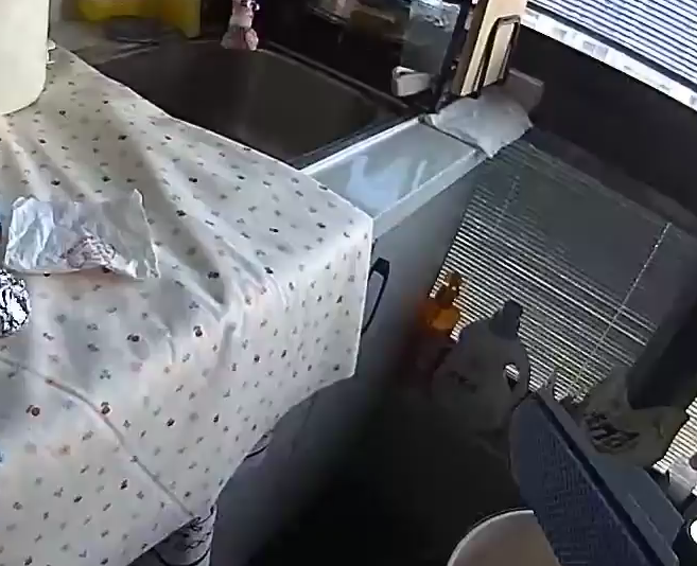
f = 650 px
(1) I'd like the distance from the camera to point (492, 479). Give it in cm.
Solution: About 120.2cm.
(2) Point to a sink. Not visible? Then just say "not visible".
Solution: (248, 92)
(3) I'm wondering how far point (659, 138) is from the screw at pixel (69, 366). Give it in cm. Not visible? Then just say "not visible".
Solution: not visible
